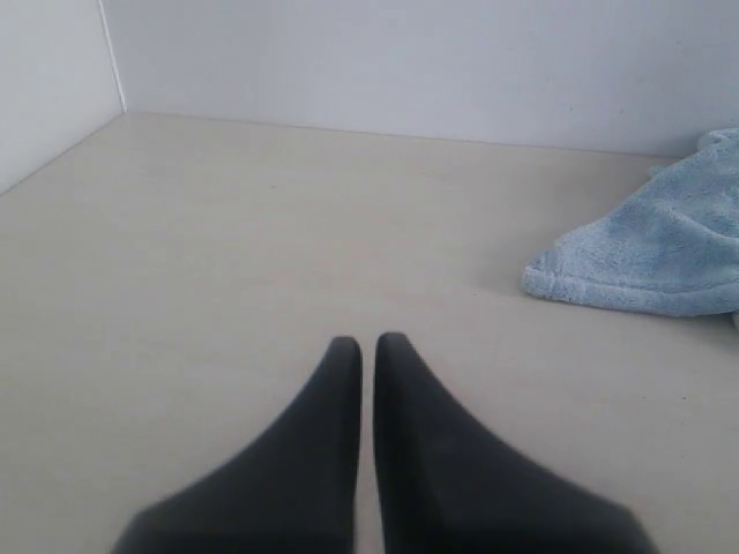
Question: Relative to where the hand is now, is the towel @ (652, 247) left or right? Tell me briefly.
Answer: I'm going with right.

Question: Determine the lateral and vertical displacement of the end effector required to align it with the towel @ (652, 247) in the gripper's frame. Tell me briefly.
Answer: You'd move 22.5 centimeters to the right and 8.5 centimeters down.

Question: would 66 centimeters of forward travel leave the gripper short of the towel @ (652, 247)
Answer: No.

